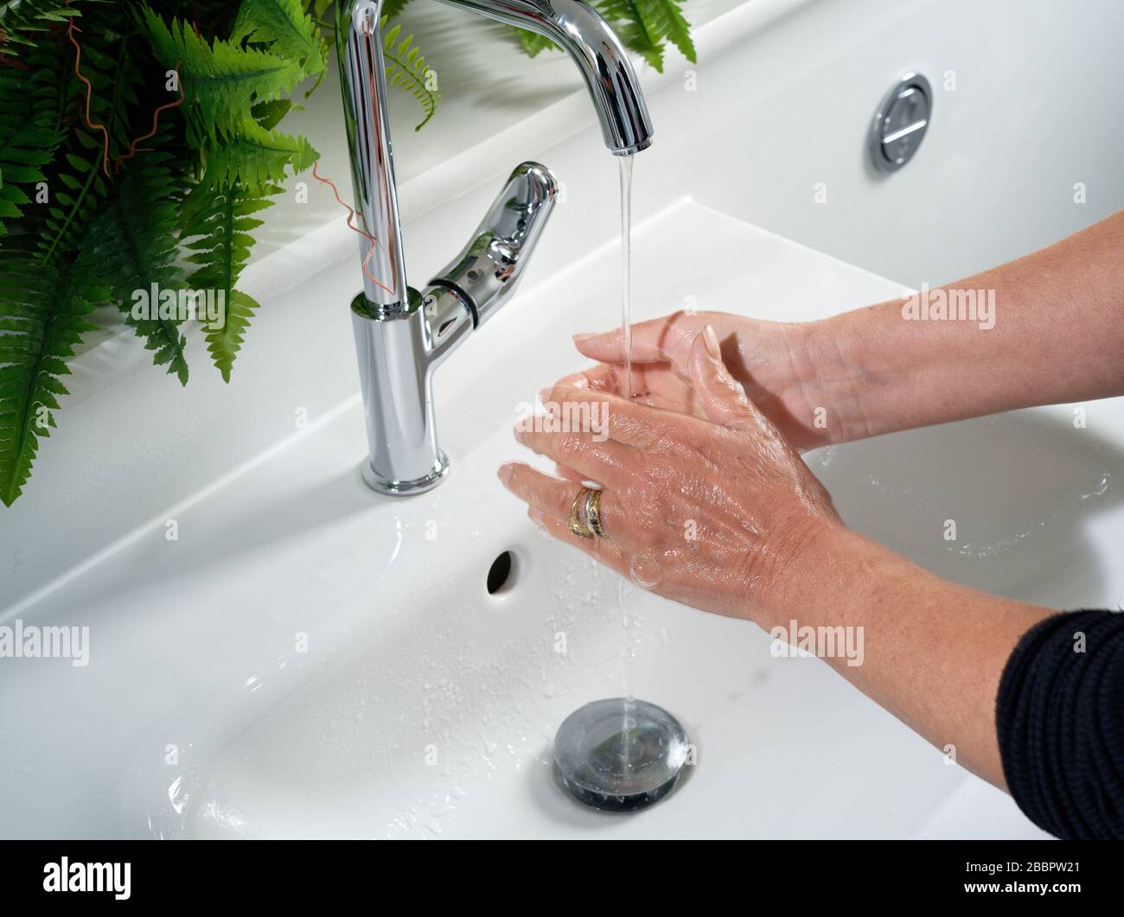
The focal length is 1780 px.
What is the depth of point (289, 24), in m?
0.803
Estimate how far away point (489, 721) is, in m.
0.922
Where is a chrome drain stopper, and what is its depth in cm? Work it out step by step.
Pixel: (619, 753)
Edge pixels: (554, 759), (686, 748)
Span in the image = sqrt((686 - 554)^2 + (759 - 748)^2) = 132 px
Physical span: about 6.8 cm
Distance = focal length * physical span / span in the image = 1780 * 6.8 / 132 = 91.7 cm
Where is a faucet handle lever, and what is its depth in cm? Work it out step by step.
Pixel: (502, 242)
Edge pixels: (467, 303), (546, 167)
Span in the image = sqrt((546 - 467)^2 + (303 - 167)^2) = 157 px
Physical span: about 7.7 cm
Distance = focal length * physical span / span in the image = 1780 * 7.7 / 157 = 87.3 cm
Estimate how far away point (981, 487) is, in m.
0.974
